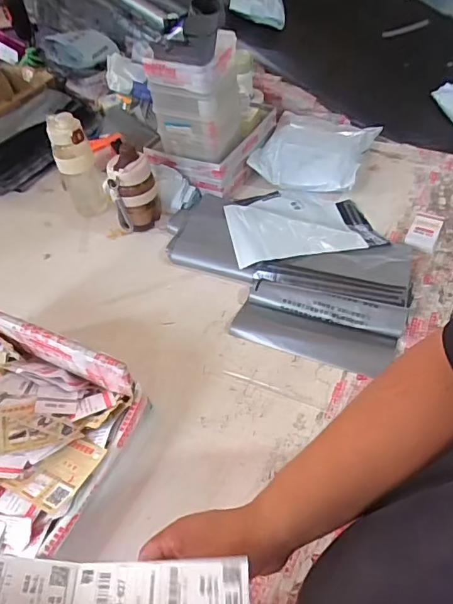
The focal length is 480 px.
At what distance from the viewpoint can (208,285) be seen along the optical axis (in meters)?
0.905

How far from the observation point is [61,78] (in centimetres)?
131.5

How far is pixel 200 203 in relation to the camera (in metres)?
1.054

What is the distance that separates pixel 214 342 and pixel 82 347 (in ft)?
0.757

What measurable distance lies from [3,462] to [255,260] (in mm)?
521

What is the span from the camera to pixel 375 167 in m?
1.146

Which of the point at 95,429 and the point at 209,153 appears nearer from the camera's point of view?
the point at 95,429

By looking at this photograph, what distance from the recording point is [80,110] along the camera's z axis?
129.6 centimetres

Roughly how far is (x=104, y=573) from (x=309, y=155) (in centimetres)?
95.2

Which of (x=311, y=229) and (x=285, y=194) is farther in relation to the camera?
(x=285, y=194)

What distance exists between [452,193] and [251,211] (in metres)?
0.449

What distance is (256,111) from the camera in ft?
3.749

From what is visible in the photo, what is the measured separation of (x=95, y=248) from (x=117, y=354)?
0.985 feet

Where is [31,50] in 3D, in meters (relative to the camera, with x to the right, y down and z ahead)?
(-0.586, -0.758, 1.441)

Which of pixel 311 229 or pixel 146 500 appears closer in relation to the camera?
pixel 146 500

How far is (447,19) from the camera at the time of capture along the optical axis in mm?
1757

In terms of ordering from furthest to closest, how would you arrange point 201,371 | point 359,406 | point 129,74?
1. point 129,74
2. point 201,371
3. point 359,406

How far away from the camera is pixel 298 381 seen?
2.465 feet

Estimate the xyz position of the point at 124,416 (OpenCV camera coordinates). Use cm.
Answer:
(-13.5, 15.1, 63.3)

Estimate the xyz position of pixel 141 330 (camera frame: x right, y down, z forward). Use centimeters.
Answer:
(-14.8, 5.0, 83.8)

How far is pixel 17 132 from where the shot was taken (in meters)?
1.180

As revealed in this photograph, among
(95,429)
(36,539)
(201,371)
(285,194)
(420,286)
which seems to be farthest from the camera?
(285,194)

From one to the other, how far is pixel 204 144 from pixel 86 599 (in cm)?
84.0
